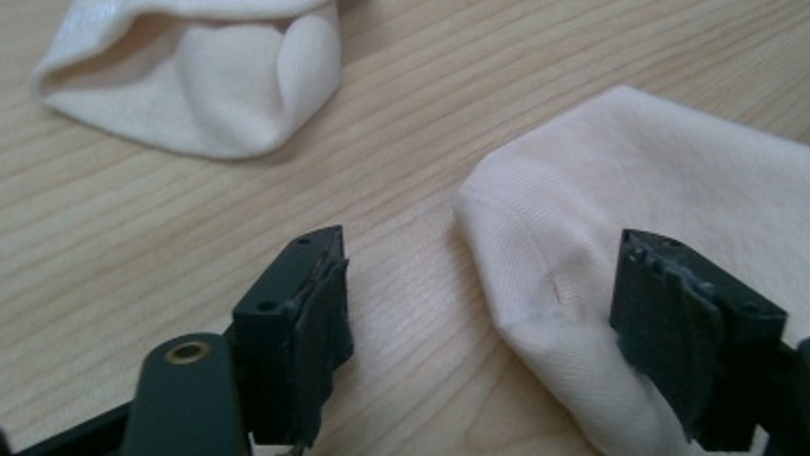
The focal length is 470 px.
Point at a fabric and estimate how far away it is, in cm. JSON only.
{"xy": [200, 76], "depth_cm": 12.2}
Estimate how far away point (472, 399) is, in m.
0.100
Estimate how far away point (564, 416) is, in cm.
9.9
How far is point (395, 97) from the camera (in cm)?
13.6
